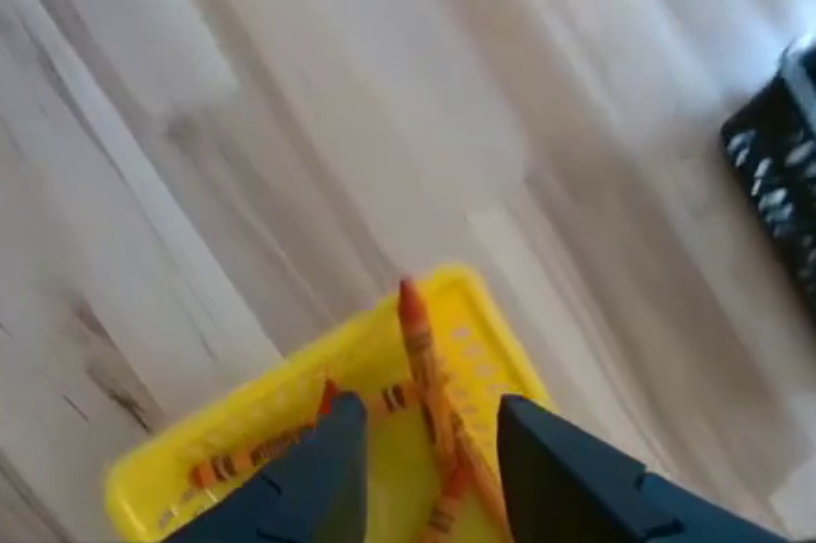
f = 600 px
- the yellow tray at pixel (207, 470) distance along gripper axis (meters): 0.07
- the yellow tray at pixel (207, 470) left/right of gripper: left
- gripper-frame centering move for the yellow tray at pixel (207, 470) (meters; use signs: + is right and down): [-0.07, 0.06]
